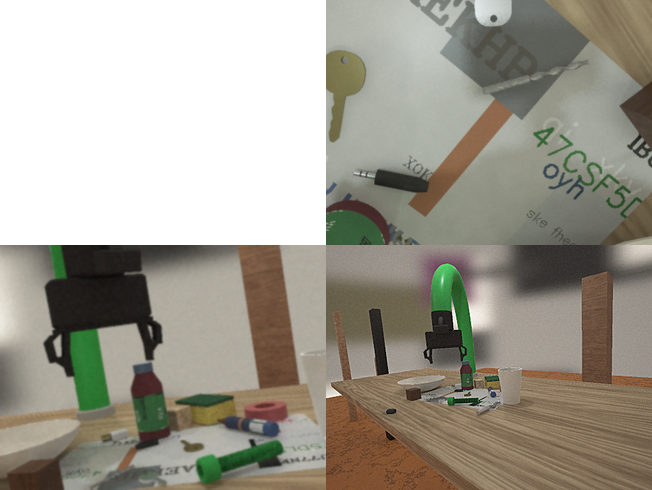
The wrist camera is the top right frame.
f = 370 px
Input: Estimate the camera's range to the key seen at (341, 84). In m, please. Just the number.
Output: 0.210
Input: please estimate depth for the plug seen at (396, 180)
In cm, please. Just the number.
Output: 21.7
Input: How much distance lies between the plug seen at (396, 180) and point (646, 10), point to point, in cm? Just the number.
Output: 17.2
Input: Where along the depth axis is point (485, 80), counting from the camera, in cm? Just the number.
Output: 21.9
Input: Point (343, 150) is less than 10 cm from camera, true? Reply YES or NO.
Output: NO.
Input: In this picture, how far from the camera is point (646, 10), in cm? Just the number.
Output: 21.9
